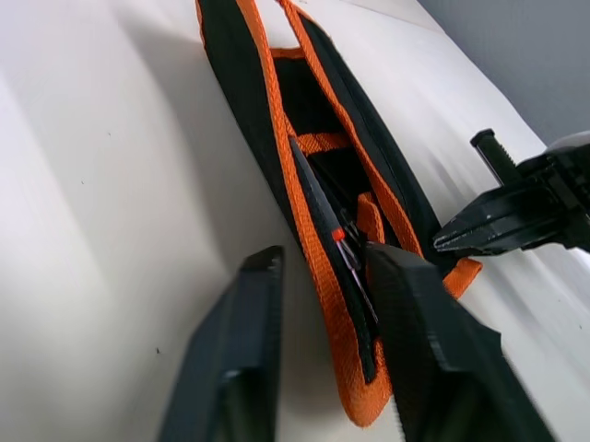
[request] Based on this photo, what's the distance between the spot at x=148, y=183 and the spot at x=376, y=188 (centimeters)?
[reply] 9.7 cm
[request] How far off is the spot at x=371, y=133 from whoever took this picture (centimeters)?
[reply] 18.2 cm
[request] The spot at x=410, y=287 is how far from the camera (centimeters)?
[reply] 7.2 cm
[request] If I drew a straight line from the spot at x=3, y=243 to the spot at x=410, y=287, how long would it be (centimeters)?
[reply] 9.4 cm
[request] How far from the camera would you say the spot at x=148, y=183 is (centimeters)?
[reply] 11.8 cm
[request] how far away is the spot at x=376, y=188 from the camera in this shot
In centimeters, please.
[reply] 16.4 cm
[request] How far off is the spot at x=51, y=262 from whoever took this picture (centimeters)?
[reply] 8.9 cm
